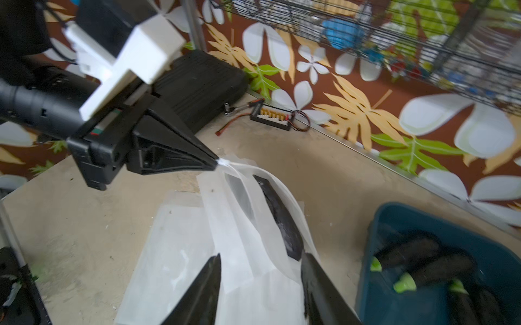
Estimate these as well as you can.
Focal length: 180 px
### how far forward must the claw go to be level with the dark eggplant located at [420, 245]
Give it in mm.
Roughly 192mm ahead of the tips.

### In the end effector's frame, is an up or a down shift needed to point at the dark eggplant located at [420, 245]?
You'd move down.

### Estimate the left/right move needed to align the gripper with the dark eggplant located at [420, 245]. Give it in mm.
Around 314mm right.

